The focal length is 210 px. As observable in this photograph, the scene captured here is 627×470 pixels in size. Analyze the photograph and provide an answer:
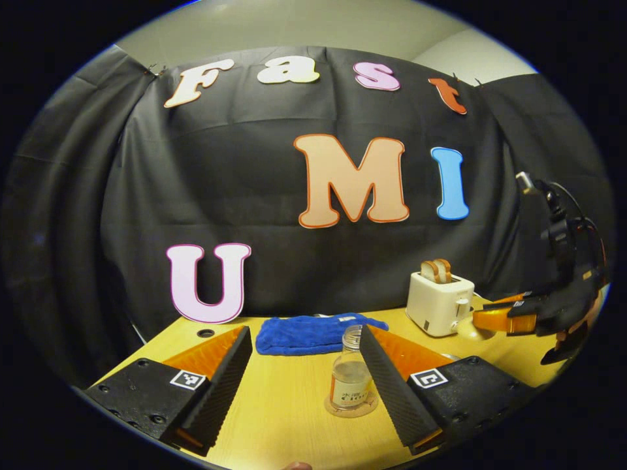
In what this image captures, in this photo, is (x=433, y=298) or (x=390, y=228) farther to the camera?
(x=390, y=228)

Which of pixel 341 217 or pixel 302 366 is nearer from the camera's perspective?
pixel 302 366

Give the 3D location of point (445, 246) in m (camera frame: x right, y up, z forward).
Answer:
(0.445, -0.042, 0.601)

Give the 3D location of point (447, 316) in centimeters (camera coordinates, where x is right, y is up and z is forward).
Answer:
(31.8, -21.4, 38.2)

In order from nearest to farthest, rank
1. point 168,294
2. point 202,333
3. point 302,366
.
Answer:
point 302,366 < point 202,333 < point 168,294

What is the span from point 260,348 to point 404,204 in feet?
1.958

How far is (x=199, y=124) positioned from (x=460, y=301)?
3.166 ft

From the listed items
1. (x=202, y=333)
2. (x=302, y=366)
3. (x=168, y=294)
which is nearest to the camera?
(x=302, y=366)

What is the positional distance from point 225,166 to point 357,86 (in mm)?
594

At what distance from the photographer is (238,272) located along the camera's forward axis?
56.2cm

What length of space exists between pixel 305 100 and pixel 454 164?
57.9 centimetres

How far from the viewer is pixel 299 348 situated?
40.1 centimetres

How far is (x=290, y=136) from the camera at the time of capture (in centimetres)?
56.4

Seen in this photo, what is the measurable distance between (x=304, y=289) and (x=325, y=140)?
1.663 ft

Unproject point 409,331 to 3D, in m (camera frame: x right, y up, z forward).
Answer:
(0.256, -0.287, 0.457)

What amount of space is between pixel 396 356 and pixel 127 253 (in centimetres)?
84.3

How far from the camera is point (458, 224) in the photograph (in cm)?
60.3

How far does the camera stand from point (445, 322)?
38.2 centimetres

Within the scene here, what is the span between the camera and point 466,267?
0.580m

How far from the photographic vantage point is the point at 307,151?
1.821 feet

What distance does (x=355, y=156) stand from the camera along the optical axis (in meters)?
0.584

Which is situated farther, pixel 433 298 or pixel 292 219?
pixel 292 219

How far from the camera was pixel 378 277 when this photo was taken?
0.621 m
